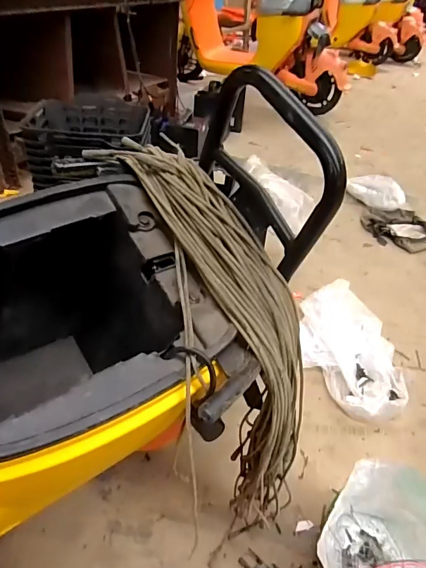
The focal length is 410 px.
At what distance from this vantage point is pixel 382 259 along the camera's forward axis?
1.48 m

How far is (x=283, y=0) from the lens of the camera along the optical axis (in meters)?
2.28

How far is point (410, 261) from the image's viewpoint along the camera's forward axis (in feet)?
4.86

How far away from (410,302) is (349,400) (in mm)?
531

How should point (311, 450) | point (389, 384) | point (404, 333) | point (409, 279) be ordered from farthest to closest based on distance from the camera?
point (409, 279) → point (404, 333) → point (389, 384) → point (311, 450)

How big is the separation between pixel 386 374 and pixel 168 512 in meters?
0.64

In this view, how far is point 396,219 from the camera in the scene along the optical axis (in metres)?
1.67

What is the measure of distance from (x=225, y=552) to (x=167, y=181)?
66.9cm

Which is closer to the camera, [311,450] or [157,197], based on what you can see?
[157,197]

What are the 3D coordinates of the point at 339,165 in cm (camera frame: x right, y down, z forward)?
(10.4, -9.8, 33.5)

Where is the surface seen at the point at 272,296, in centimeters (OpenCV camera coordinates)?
(6.1, 1.3, 41.9)

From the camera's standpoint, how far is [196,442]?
85.1 centimetres

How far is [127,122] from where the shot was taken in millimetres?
1235

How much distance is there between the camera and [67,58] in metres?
1.68

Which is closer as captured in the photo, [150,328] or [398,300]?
[150,328]

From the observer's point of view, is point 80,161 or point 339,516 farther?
point 339,516

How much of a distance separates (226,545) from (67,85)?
176.0cm

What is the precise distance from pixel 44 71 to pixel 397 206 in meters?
1.52

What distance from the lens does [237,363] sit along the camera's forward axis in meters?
0.41

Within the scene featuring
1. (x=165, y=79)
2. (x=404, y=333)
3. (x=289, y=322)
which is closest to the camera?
(x=289, y=322)

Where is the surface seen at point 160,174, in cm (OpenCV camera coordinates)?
(-5.9, -12.4, 46.4)

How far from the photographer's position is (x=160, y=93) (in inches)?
91.56

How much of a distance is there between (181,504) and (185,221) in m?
0.62
